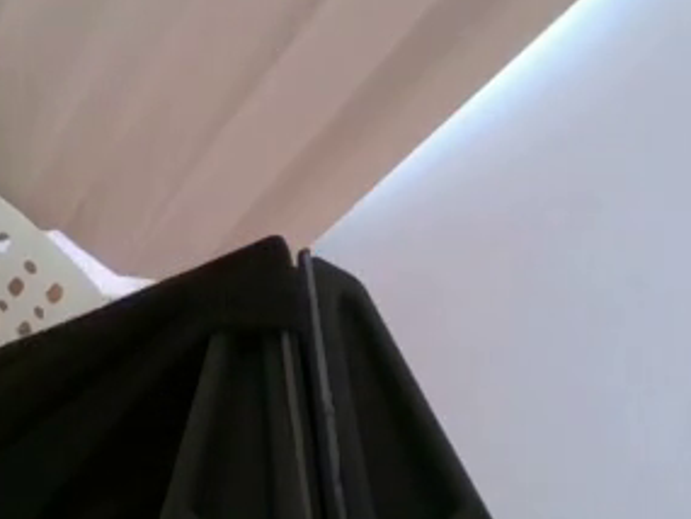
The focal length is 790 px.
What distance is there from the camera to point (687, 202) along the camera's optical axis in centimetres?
70.4

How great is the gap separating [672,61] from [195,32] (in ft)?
1.487

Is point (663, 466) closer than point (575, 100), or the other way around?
point (663, 466)

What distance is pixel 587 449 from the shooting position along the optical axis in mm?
700

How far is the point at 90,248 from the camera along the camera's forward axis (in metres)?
1.057

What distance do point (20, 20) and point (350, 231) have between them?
1.603ft

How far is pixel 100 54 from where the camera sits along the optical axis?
0.808m

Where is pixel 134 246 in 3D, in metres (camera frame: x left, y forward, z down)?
(0.295, 1.067, -0.019)

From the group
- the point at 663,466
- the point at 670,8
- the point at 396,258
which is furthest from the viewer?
the point at 396,258

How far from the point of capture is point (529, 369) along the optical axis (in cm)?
77.4

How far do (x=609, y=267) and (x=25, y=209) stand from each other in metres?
0.689

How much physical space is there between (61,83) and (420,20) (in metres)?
0.389

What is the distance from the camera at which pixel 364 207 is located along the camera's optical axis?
1.049 metres

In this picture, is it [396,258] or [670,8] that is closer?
[670,8]

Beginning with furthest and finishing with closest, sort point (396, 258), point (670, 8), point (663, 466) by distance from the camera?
point (396, 258) → point (670, 8) → point (663, 466)

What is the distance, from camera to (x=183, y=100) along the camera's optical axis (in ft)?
2.903

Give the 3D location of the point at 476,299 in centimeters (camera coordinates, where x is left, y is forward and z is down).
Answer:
(-13.5, 85.4, 4.4)

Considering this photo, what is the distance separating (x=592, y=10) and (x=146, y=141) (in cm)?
50.0

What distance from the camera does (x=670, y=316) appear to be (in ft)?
2.241

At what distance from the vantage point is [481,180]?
0.899 meters

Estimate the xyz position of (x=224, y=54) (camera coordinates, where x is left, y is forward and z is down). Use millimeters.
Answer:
(131, 844, -218)

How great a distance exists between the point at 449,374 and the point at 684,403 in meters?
0.253
